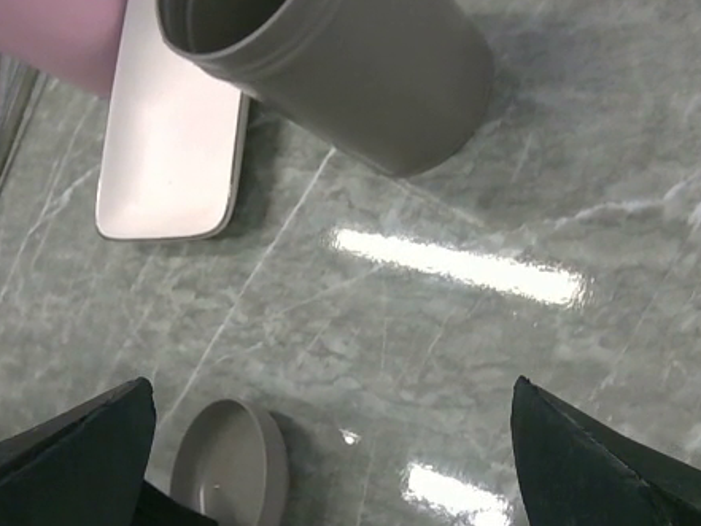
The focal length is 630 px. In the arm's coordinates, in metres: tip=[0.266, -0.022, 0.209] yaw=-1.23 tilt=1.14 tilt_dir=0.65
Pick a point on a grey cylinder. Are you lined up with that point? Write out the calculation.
Grey cylinder: pixel (347, 35)
Where the gripper would land if it went straight down: (563, 415)
Gap right in the image ≈ -0.046 m
Gap up in the image ≈ 0.155 m
Image right, in the arm's axes = (cos(yaw), sin(yaw)) = (cos(-1.23), sin(-1.23)) = (0.334, -0.942)
Image up, in the arm's axes = (-sin(yaw), cos(yaw)) = (0.942, 0.334)
Move = gap right × image right + gap up × image up = -0.046 × (0.334, -0.942) + 0.155 × (0.942, 0.334) = (0.131, 0.095) m
Goal = tip + move = (0.266, -0.022) + (0.131, 0.095) = (0.397, 0.073) m
Distance to move = √(0.131² + 0.095²) = 0.162 m
Lined up (within 0.02 m)? 0.162 ≥ 0.02, so no
